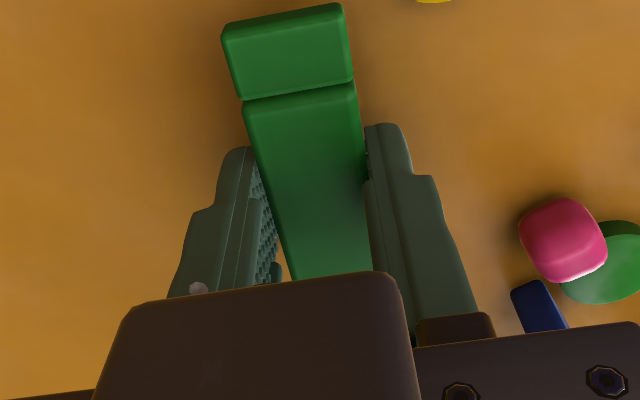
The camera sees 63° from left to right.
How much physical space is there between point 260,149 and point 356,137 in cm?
2.5

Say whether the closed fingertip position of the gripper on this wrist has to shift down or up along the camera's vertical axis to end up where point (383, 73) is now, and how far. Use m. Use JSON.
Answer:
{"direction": "up", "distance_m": 0.030}

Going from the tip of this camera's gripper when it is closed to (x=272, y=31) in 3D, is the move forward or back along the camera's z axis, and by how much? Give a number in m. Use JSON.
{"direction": "back", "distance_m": 0.037}

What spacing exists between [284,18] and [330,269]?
77mm

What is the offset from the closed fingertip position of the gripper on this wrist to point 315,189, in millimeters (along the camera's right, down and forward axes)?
(-1, 5, -14)

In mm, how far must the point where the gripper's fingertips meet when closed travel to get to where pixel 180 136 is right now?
47

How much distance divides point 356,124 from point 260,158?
27 millimetres

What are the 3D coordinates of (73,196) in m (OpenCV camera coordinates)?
(-0.085, -0.001, 0.179)

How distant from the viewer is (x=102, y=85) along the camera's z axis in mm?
156

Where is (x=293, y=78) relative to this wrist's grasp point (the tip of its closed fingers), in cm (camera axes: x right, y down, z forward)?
(-0.6, -2.2, -3.1)

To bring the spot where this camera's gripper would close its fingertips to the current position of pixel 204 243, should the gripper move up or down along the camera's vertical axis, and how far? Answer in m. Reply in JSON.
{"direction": "down", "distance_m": 0.018}

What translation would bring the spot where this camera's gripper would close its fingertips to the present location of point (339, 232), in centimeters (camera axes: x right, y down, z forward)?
(0.6, 1.7, -0.4)

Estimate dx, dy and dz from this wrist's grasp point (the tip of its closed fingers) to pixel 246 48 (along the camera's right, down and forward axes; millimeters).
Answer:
(-17, -28, -35)

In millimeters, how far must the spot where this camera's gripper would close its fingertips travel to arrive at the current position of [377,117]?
26

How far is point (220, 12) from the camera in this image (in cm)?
14.4

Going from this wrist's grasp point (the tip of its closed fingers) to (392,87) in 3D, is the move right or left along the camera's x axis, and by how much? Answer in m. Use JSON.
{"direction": "right", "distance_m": 0.022}

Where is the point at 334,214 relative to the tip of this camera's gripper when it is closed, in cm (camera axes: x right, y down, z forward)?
(0.5, 1.2, -0.8)

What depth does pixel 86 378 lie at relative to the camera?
0.787ft

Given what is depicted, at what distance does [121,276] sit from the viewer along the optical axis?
0.202 m

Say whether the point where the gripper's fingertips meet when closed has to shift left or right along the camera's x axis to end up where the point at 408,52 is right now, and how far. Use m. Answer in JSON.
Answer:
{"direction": "right", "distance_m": 0.026}
